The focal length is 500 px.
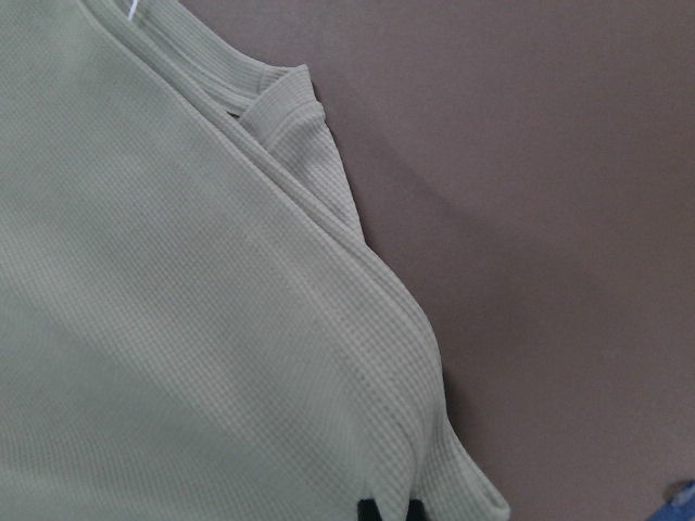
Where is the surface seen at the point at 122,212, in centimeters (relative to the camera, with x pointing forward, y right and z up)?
(21.0, -9.5, 2.0)

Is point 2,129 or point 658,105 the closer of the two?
point 658,105

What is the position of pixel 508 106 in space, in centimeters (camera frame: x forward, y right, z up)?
(19.9, 6.3, 6.0)

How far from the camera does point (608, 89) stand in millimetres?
196

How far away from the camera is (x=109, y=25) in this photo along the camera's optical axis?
220 mm

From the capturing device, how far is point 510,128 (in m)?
0.199

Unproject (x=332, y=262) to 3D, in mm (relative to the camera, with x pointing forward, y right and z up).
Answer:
(175, -6, -1)

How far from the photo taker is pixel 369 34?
8.17 inches

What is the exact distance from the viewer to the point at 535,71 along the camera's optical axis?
0.198 meters

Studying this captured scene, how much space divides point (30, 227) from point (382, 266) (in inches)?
6.19

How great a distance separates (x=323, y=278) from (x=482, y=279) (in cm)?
6.6

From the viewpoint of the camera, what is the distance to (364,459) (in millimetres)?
152

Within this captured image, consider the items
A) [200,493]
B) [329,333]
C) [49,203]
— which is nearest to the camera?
[329,333]

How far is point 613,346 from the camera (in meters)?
0.191

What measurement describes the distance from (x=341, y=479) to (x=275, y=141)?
0.432 ft

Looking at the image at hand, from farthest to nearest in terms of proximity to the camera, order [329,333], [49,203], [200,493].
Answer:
[49,203]
[200,493]
[329,333]

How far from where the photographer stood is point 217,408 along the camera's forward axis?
18.0cm

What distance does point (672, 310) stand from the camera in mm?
189

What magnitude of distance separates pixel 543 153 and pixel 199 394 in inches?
6.28

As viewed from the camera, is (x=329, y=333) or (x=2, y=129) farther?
(x=2, y=129)

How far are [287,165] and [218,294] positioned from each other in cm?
6.0

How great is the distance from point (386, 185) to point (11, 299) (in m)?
0.164
